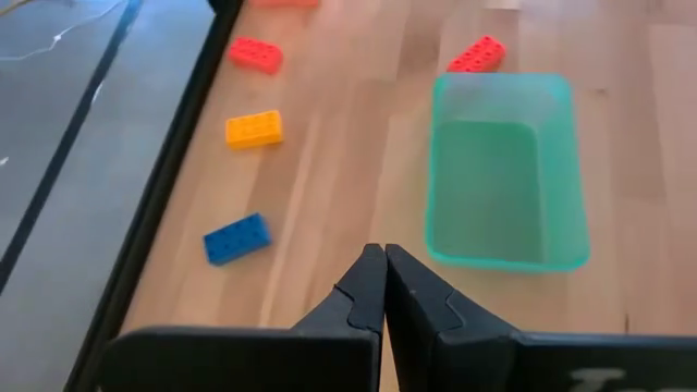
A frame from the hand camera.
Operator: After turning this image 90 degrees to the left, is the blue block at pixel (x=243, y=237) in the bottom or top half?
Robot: bottom
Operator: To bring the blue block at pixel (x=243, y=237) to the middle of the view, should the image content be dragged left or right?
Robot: right
